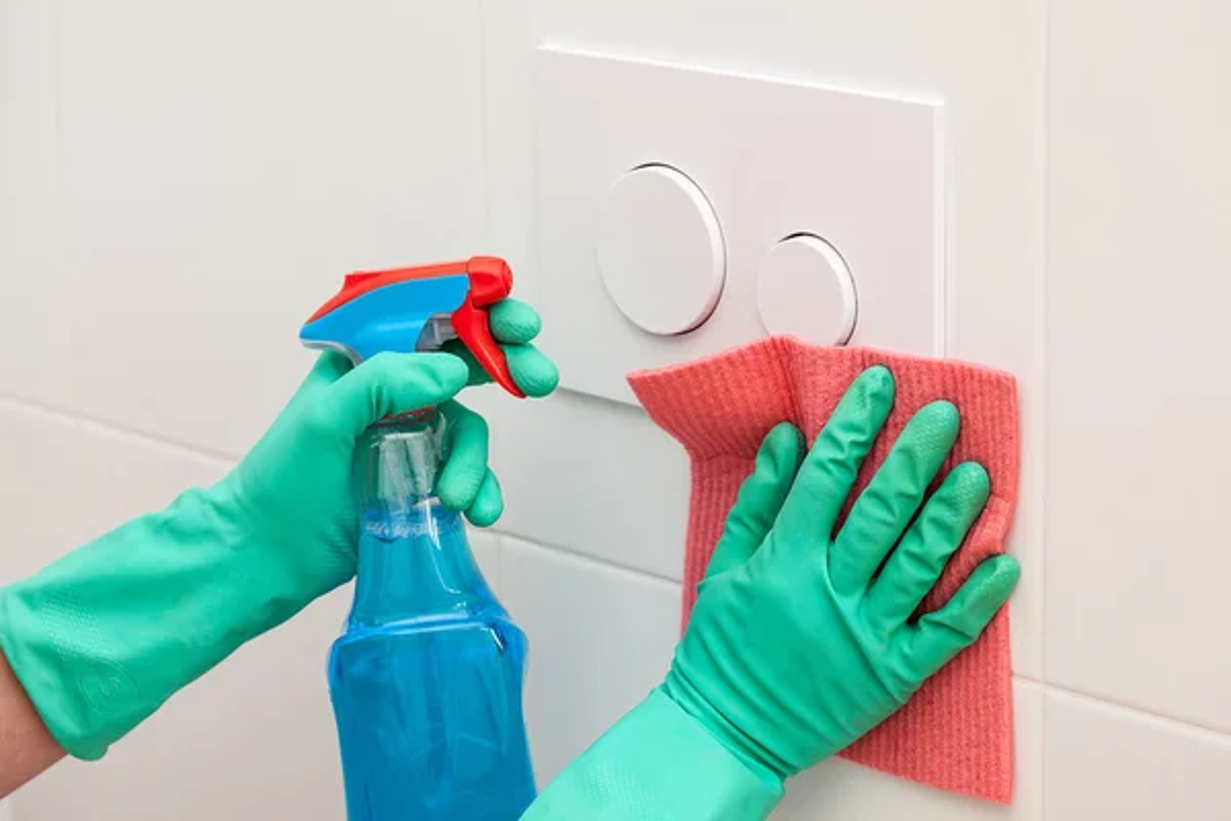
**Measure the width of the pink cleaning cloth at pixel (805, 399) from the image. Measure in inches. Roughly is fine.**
Best guess: 7 inches.

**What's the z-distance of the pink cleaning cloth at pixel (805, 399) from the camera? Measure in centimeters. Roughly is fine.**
About 122 centimeters from the camera.

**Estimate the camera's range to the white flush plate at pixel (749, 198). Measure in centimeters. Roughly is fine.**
123 centimeters.

